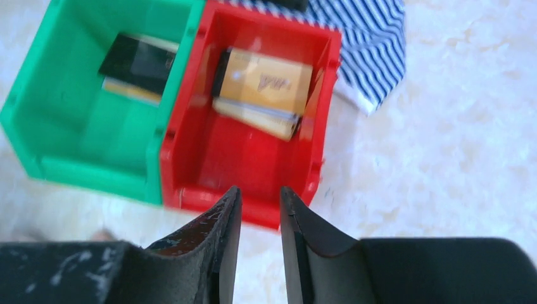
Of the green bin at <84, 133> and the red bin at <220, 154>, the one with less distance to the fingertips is the red bin.
